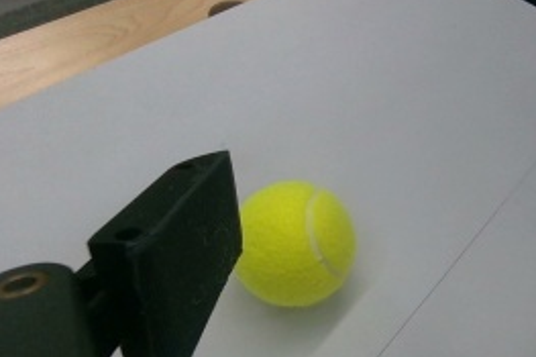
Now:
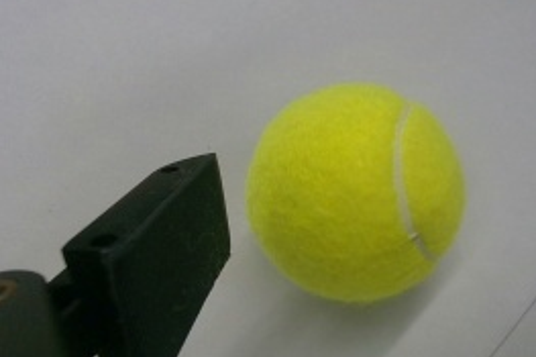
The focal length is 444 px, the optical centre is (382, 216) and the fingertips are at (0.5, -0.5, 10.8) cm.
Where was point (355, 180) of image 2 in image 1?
[286, 229]
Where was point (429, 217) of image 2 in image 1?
[328, 248]
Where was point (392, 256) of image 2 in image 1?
[309, 270]
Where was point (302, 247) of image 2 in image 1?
[260, 268]
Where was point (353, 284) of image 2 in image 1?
[289, 289]
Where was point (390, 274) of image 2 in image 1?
[309, 282]
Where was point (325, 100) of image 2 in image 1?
[270, 191]
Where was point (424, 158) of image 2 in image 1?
[325, 217]
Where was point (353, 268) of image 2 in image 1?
[289, 278]
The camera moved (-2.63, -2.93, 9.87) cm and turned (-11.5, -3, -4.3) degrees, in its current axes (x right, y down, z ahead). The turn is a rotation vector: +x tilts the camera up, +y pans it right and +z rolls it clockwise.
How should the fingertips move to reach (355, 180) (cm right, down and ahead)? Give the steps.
Match in image 1: (286, 229)
Lens distortion: small
Without the rotation = (286, 229) rotated by (11.5, 3, 4.3) degrees = (311, 133)
Shift in y = 133 − 180 = -47 px
Pixels from centre = 133 − 216 = -83 px
Depth = (focal length × move down − pixels from centre × move ahead) / shift = (444 × (-2.93) − (-83) × 9.87) / (-47) = (-1300.92 − (-819.21)) / (-47) = -481.71 / (-47) = 10.2 cm
Right of the camera = (x − centre x) × depth / focal length = (355 − 382) × 10.2 / 444 = -0.6 cm
Down from the camera = (y − centre y) × depth / focal length = (180 − 216) × 10.2 / 444 = -0.8 cm
Offset = (right, down, depth) − fingertips = (-0.6, -0.8, 10.2) − (0.5, -0.5, 10.8) = (-1.1, -0.3, -0.6) cm
Between the fingers? yes
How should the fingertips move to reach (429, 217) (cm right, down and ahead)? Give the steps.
Match in image 1: (328, 248)
Lens distortion: small
Without the rotation = (328, 248) rotated by (11.5, 3, 4.3) degrees = (352, 155)
Shift in x = 352 − 429 = -77 px
Pixels from centre = 352 − 382 = -30 px
Depth = (focal length × move right − pixels from centre × move ahead) / shift = (444 × (-2.63) − (-30) × 9.87) / (-77) = (-1167.72 − (-296.1)) / (-77) = -871.62 / (-77) = 11.3 cm
Right of the camera = (x − centre x) × depth / focal length = (429 − 382) × 11.3 / 444 = 1.2 cm
Down from the camera = (y − centre y) × depth / focal length = (217 − 216) × 11.3 / 444 = 0.0 cm
Offset = (right, down, depth) − fingertips = (1.2, 0.0, 11.3) − (0.5, -0.5, 10.8) = (0.7, 0.5, 0.5) cm
Between the fingers? yes
